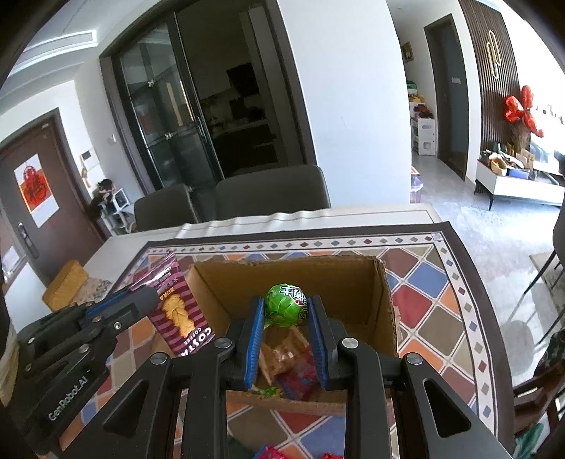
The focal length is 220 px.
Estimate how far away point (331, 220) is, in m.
0.55
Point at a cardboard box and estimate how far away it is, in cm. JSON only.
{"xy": [352, 286], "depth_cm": 24.3}
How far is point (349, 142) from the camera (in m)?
1.13
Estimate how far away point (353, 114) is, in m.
1.02
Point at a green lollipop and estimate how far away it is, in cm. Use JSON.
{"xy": [285, 302], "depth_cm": 11.5}
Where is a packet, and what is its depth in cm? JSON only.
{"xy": [177, 317], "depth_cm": 18.5}
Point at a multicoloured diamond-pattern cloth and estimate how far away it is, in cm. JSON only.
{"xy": [446, 316], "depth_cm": 26.8}
